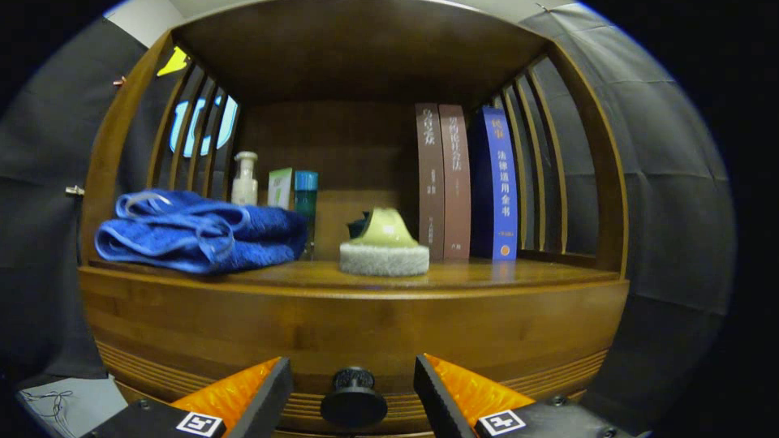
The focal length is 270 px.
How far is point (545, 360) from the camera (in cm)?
15.7
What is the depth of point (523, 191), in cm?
35.9
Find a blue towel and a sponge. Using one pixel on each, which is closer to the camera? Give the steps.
Blue towel: pixel (184, 232), depth ~ 16.8 cm
Sponge: pixel (383, 252), depth ~ 19.0 cm
Comparison: 16.8 < 19.0
Closer to the camera: blue towel
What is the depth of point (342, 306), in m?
0.15
